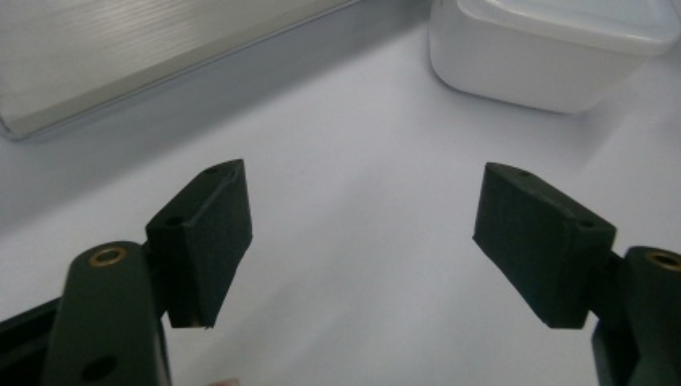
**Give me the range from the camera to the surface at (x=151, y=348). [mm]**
Around 52 millimetres

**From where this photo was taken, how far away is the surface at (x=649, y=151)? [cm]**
Around 23.5 centimetres

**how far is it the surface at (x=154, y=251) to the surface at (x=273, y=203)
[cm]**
Around 10.1 centimetres

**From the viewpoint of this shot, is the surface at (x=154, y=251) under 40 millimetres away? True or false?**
False

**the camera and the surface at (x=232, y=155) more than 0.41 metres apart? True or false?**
False

